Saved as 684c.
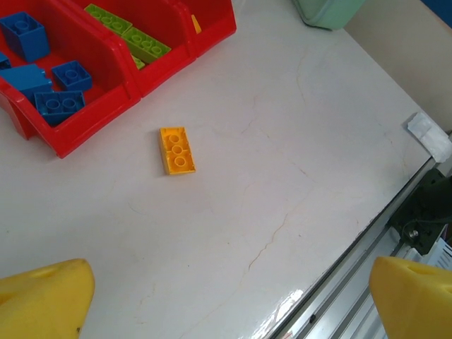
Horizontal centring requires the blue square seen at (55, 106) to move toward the right.
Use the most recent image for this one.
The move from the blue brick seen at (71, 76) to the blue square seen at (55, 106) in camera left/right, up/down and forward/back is 0cm to the left, 4cm down and 3cm back.
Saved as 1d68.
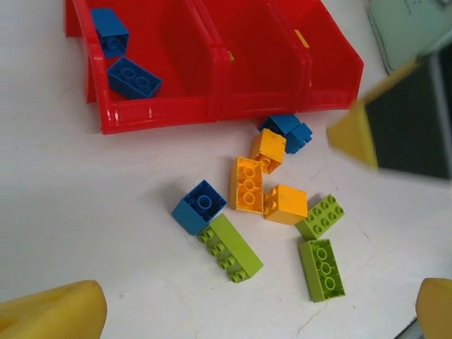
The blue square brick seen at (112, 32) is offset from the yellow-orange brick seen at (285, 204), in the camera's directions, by 18cm to the left, 18cm up and 1cm back.
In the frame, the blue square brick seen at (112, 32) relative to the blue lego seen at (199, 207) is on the left.
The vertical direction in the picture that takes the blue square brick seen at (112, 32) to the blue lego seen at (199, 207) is down.
